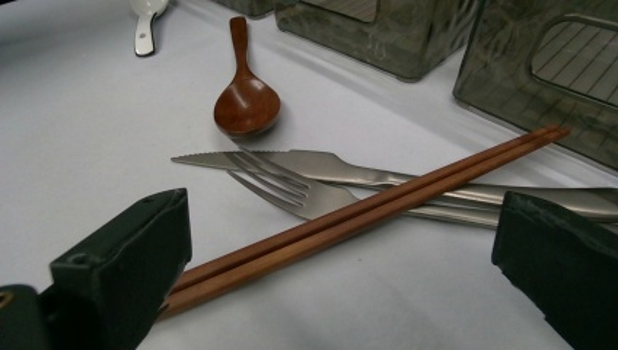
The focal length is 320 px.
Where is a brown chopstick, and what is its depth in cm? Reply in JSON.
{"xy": [268, 254], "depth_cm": 13.1}
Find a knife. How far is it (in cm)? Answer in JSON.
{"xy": [593, 201], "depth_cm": 13.9}
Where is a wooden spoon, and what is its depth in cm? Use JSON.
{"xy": [248, 105], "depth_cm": 19.7}
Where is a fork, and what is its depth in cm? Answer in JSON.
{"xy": [303, 196], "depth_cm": 16.0}
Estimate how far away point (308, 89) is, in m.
0.221
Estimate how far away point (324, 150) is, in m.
0.181
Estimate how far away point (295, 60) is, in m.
0.249
